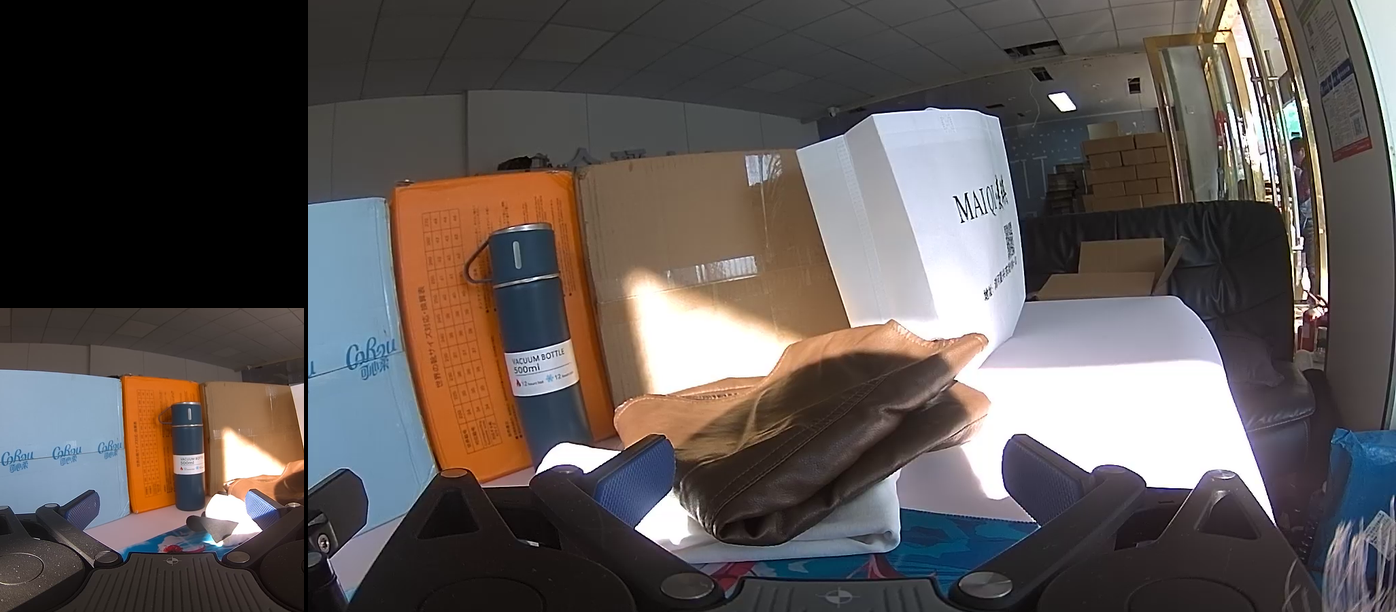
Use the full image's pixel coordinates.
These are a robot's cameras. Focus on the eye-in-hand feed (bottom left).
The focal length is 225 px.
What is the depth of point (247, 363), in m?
5.11
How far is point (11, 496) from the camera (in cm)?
25.0
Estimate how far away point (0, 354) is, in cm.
268.4
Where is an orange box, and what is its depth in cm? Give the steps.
Pixel: (151, 445)
Edges: (159, 377), (167, 505)
Apparent span = √((167 - 159)² + (505 - 377)²) = 128 px
True span ≈ 27.4 cm
Distance from the camera = focal length × true span / apparent span = 225 × 27.4 / 128 = 48.2 cm
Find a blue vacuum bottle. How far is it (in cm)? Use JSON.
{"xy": [188, 455], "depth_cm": 42.9}
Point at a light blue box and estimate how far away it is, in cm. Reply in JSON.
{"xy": [22, 445], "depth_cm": 27.1}
